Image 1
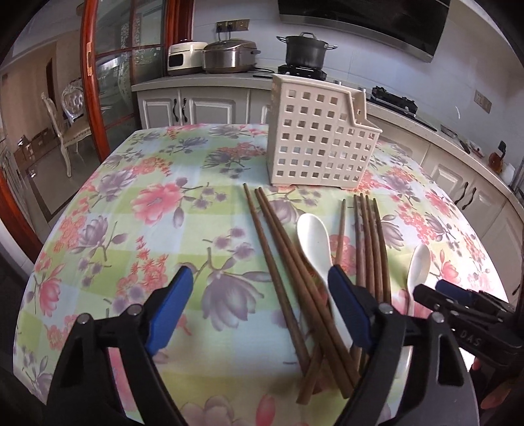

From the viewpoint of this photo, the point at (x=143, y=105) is 92.7 cm away.
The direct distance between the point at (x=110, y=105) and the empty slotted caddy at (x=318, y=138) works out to 138.2 cm.
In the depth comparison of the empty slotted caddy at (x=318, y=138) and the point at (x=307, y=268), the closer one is the point at (x=307, y=268).
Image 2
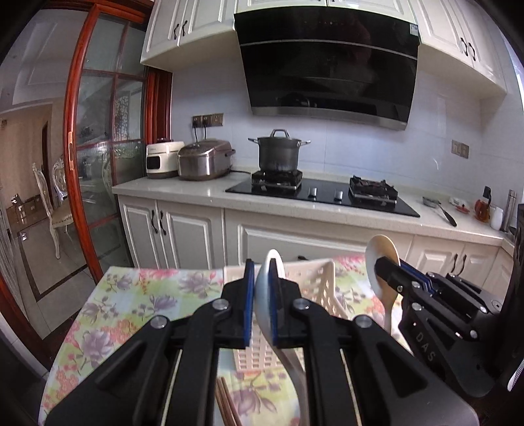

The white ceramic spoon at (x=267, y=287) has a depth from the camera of 10.2 cm.
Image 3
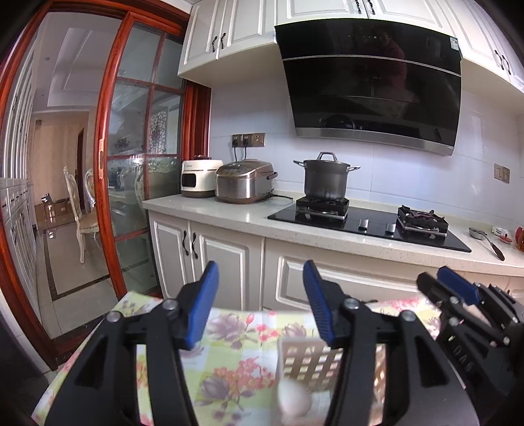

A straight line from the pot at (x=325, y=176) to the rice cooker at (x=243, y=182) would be 39.2 cm long.
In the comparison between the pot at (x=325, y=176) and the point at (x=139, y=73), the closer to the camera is the pot at (x=325, y=176).
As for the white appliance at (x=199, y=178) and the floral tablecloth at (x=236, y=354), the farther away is the white appliance.
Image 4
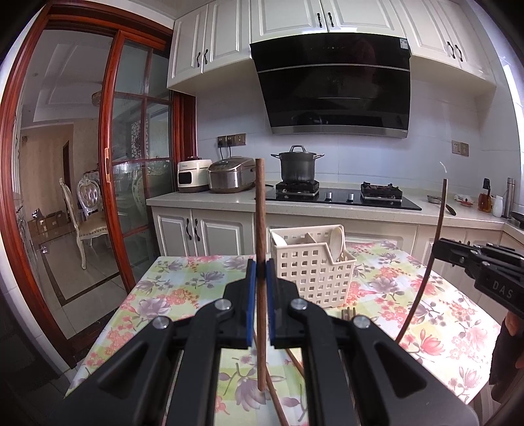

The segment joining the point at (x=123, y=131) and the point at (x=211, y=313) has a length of 152.3 cm.
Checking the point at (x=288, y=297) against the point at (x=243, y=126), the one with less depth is the point at (x=288, y=297).
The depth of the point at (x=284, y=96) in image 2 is 94.9 cm.
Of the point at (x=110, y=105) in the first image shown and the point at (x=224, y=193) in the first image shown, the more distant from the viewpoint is the point at (x=110, y=105) in the first image shown.
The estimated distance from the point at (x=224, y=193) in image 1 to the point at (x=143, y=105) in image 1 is 112.5 cm.
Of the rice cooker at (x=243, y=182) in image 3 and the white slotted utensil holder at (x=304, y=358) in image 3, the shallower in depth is the white slotted utensil holder.
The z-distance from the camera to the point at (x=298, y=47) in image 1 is 66.4 cm.
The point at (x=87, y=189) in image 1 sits 25.6 cm from the camera.
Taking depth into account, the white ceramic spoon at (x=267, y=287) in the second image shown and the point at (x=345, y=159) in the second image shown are 117.9 cm apart.
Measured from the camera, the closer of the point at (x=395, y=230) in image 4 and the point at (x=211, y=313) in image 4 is the point at (x=211, y=313) in image 4.
